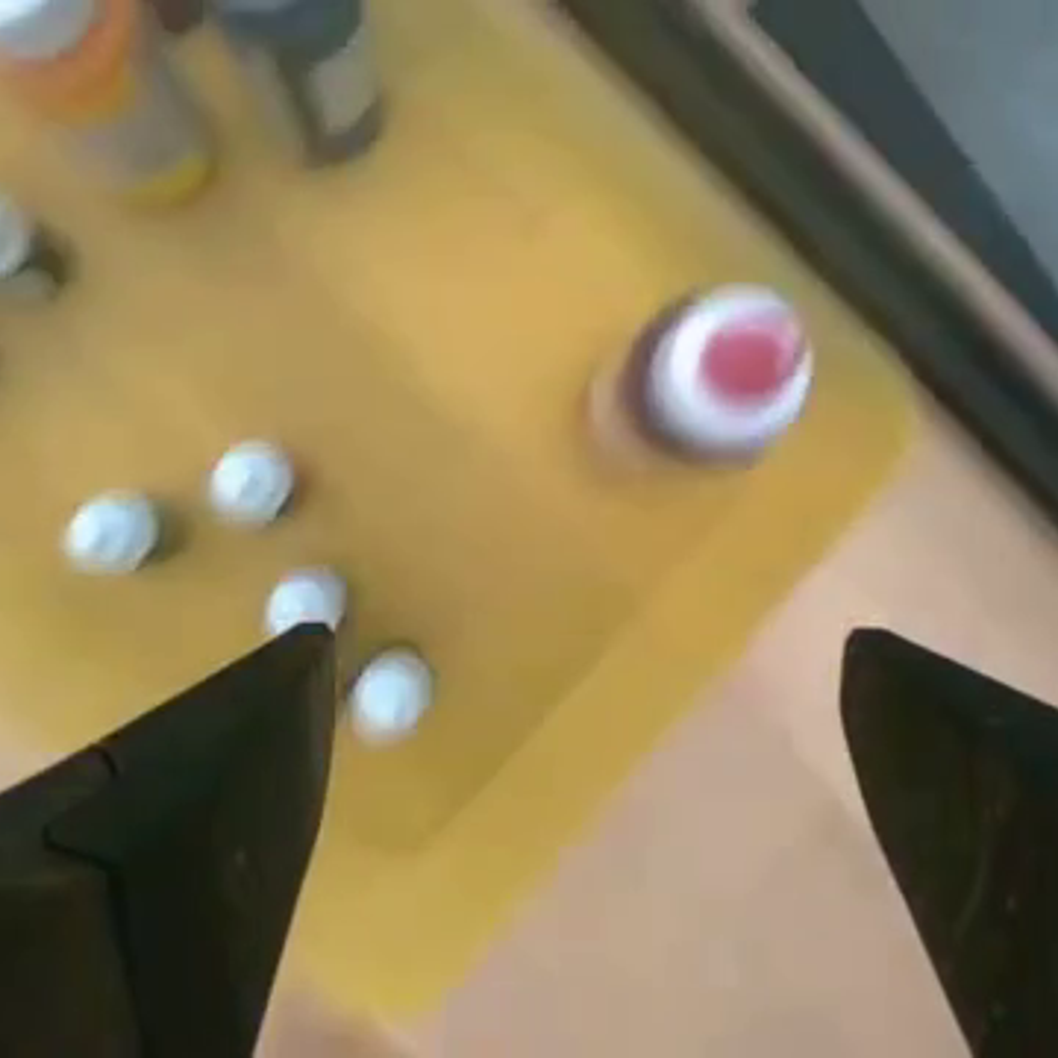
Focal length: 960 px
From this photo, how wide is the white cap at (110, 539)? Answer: 0.8 inches
